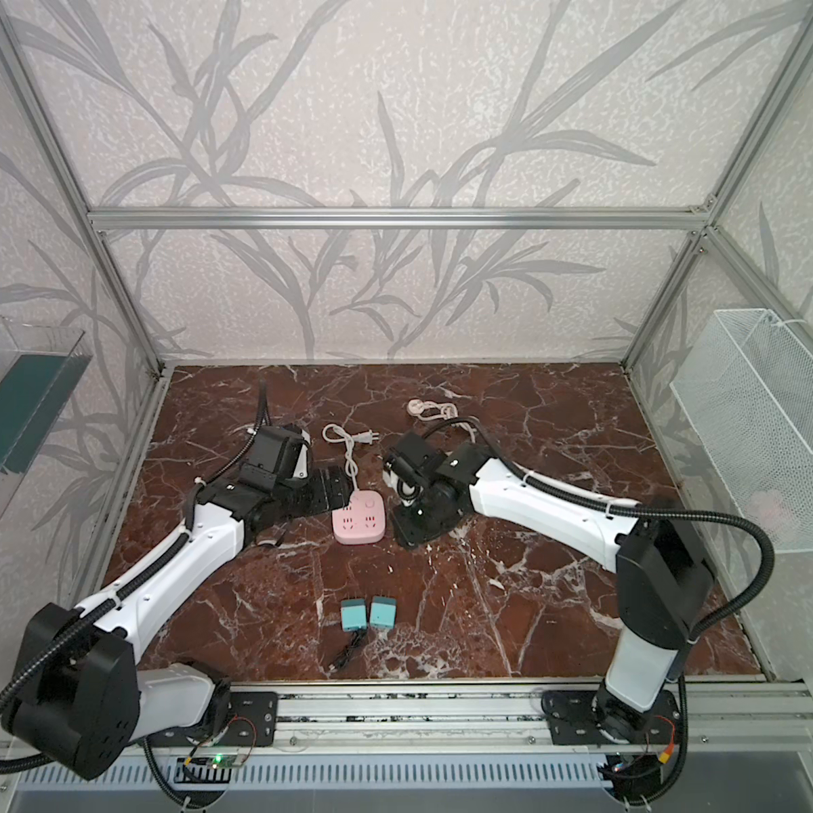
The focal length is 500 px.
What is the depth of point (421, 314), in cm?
118.3
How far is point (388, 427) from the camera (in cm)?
111.8
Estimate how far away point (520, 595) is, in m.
0.882
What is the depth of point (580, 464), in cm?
105.6
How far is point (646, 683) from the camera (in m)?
0.593
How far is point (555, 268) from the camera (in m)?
1.084
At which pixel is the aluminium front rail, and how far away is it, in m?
(730, 717), 0.769 m
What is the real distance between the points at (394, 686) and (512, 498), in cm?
42.8
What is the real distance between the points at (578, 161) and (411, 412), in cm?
58.3
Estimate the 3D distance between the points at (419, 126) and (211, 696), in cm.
93.6
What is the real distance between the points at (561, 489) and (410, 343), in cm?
75.9
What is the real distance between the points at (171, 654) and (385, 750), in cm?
37.4
